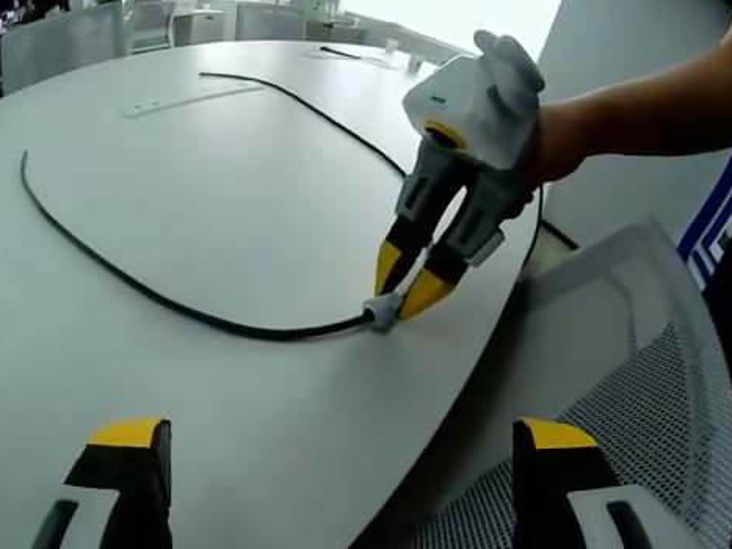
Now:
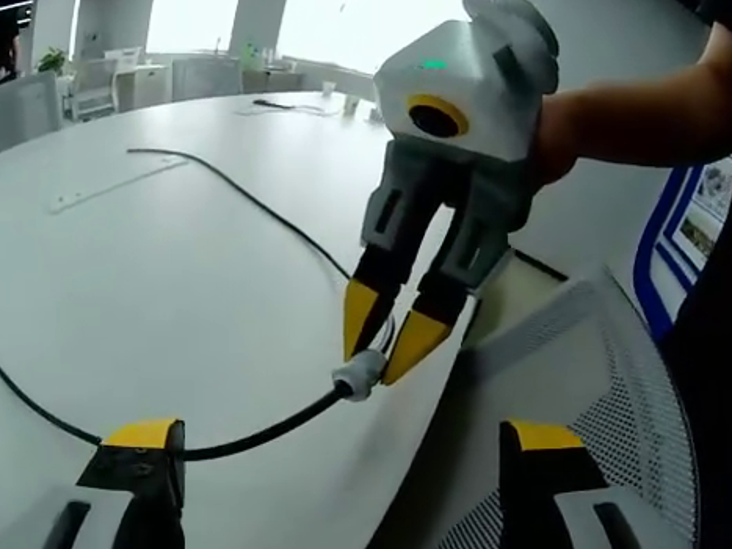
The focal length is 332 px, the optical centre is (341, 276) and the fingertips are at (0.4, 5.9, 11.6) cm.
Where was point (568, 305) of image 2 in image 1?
[618, 247]
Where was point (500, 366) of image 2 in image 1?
[552, 296]
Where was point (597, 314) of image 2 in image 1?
[648, 257]
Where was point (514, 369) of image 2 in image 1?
[566, 301]
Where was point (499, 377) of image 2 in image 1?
[550, 307]
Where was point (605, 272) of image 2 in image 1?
[653, 221]
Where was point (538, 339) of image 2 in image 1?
[589, 274]
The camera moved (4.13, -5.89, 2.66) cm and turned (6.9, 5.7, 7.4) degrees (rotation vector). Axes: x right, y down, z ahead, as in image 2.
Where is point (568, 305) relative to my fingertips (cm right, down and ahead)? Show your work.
In image 1: (618, 247)
Lens distortion: too large to triangulate
Depth ~ 25.2 cm
Right of the camera ~ 20.8 cm
Down from the camera ~ 2.6 cm
Offset = (right, down, depth) - fingertips = (20.8, 2.6, 25.2) - (0.4, 5.9, 11.6) = (20.4, -3.3, 13.6) cm
Would the fingertips close on that exact spot? no
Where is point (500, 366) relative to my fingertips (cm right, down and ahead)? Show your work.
In image 1: (552, 296)
Lens distortion: too large to triangulate
Depth ~ 29.8 cm
Right of the camera ~ 16.1 cm
Down from the camera ~ 9.0 cm
Offset = (right, down, depth) - fingertips = (16.1, 9.0, 29.8) - (0.4, 5.9, 11.6) = (15.7, 3.1, 18.2) cm
Would the fingertips close on that exact spot? no
